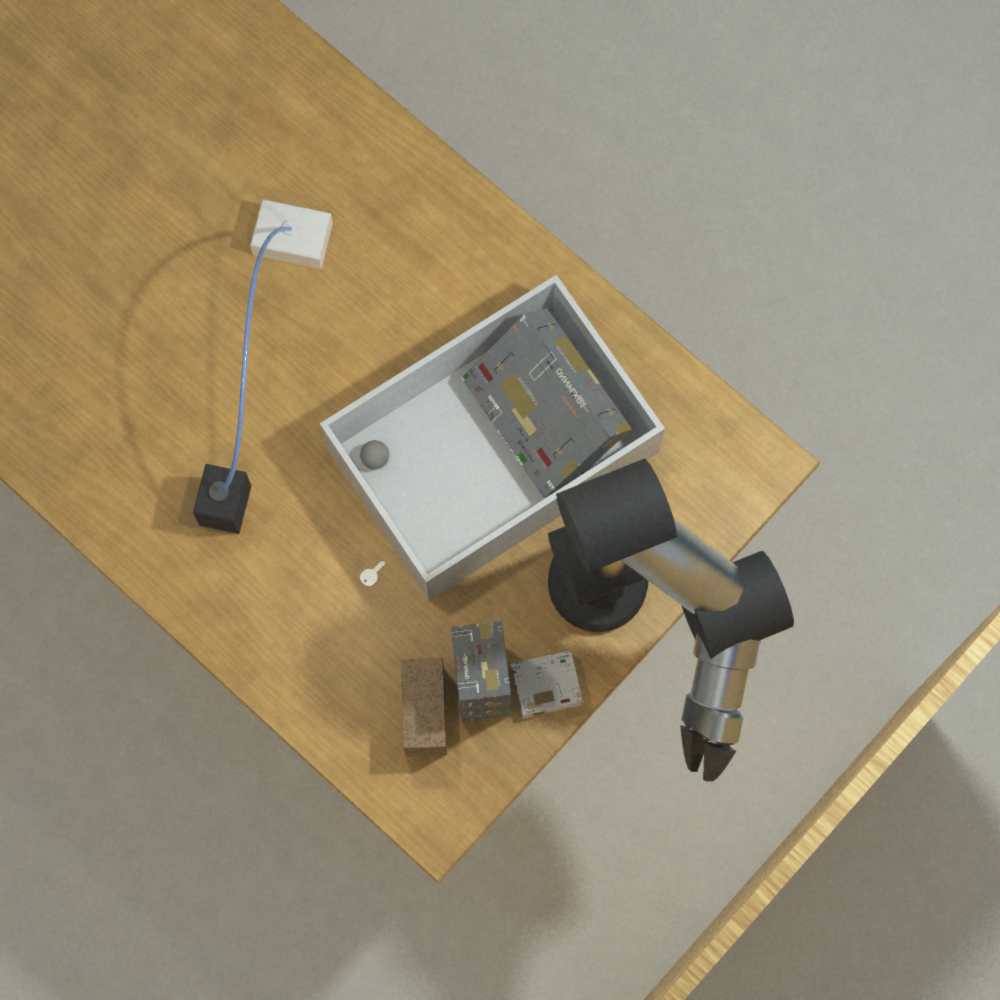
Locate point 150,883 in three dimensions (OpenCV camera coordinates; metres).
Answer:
(-0.566, 0.621, 3.927)

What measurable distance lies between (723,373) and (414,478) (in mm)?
964

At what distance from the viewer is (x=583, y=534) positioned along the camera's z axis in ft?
9.25

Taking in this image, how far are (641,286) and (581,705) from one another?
1129 millimetres

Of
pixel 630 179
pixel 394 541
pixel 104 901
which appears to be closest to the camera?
pixel 394 541

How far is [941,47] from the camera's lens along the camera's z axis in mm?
4288

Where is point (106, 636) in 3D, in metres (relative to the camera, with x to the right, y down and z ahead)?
(-0.654, 0.227, 4.027)

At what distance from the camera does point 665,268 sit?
418.6 centimetres

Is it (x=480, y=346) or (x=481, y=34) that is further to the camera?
(x=481, y=34)

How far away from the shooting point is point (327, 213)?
3388 millimetres

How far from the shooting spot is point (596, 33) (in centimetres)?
429.5

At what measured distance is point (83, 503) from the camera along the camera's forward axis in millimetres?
3330

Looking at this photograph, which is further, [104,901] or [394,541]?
[104,901]

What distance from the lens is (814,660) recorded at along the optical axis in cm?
401.7

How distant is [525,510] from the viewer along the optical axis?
332.4cm

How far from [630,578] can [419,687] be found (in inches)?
12.76

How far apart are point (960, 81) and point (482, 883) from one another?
5.363 ft
